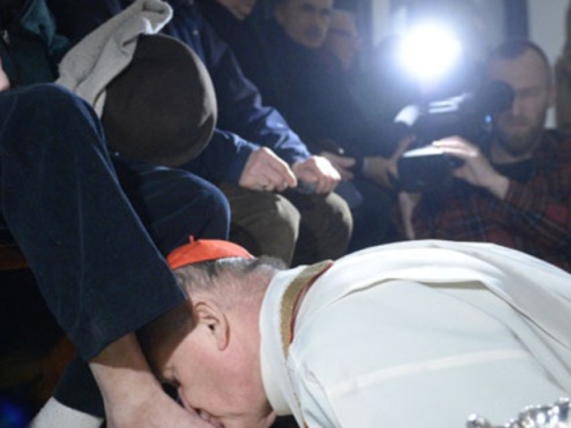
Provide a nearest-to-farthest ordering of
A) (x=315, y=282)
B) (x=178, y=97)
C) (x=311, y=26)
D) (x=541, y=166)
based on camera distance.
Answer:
1. (x=315, y=282)
2. (x=178, y=97)
3. (x=541, y=166)
4. (x=311, y=26)

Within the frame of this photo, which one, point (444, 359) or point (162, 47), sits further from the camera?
point (162, 47)

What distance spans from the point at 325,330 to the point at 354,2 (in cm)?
597

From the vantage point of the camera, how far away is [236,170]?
2.93 metres

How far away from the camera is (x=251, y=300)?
6.23 feet

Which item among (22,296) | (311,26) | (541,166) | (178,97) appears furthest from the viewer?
(311,26)

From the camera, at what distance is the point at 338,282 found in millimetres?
1428

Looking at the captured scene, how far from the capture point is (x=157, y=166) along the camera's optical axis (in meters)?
2.40

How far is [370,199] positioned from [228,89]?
1095 millimetres

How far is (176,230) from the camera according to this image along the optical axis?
2.32 meters

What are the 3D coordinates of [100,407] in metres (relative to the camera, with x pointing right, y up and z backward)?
(-0.42, -0.44, -2.21)

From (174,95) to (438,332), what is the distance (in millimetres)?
1260

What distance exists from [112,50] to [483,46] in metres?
11.9

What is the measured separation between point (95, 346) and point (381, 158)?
2.71 meters

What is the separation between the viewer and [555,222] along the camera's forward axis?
3.74 meters

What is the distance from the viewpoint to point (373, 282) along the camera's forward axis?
1.38 m

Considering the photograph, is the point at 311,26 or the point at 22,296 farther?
the point at 311,26

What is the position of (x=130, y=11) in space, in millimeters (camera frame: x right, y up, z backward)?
(-374, 488, -2350)

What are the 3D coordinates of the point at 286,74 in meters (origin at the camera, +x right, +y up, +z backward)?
(0.00, 0.60, -4.23)

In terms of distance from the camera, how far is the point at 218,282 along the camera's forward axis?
75.3 inches

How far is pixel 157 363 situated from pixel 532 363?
0.87m

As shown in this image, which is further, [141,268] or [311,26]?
[311,26]

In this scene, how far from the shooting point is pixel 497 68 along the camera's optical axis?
418 centimetres
